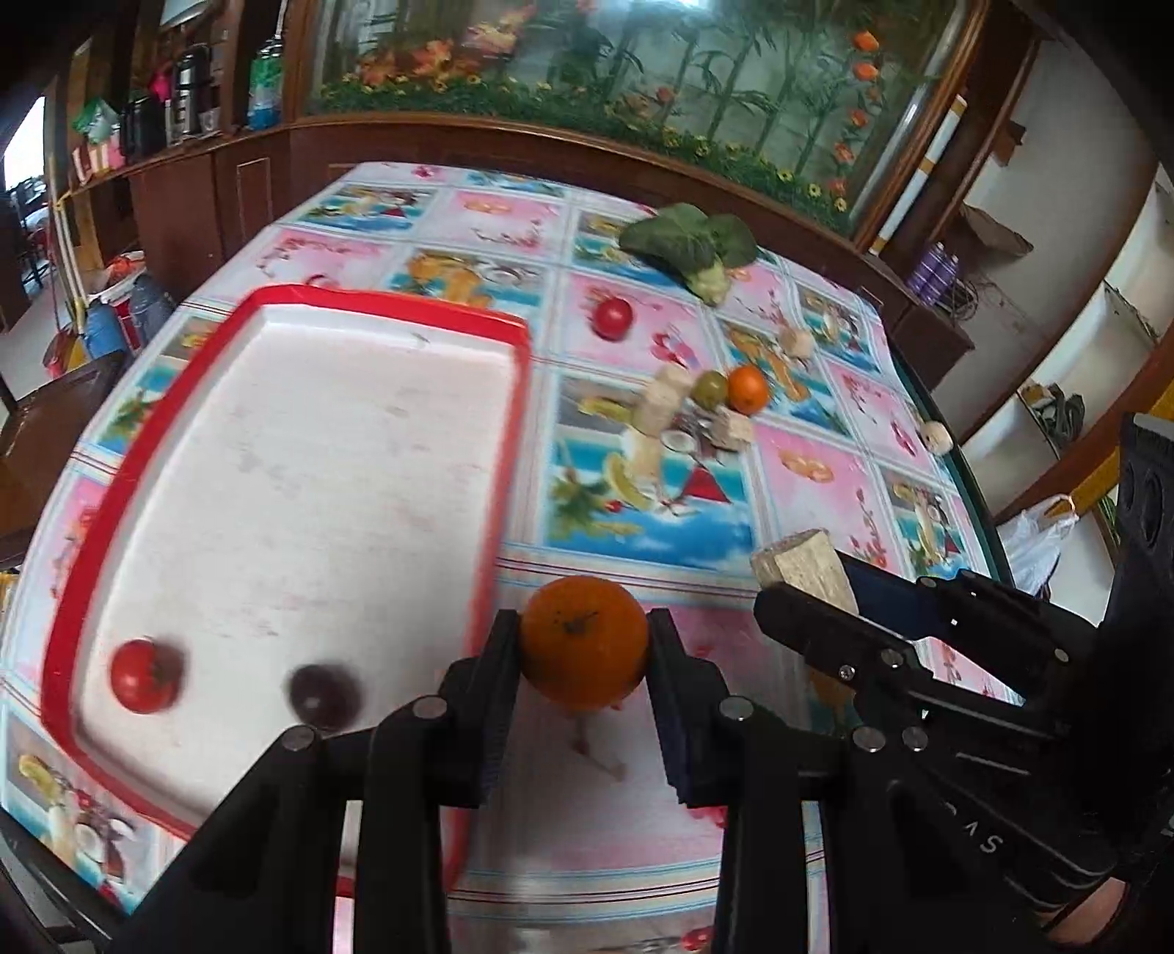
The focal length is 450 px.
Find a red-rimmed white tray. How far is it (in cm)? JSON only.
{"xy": [307, 501], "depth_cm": 18.4}
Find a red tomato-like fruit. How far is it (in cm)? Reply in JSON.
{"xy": [613, 316], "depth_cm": 29.9}
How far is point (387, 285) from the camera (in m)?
0.291
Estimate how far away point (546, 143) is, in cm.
88.0
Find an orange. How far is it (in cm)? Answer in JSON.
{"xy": [585, 630], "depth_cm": 9.7}
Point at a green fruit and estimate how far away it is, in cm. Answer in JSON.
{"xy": [711, 389], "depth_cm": 28.4}
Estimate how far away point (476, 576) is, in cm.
18.9
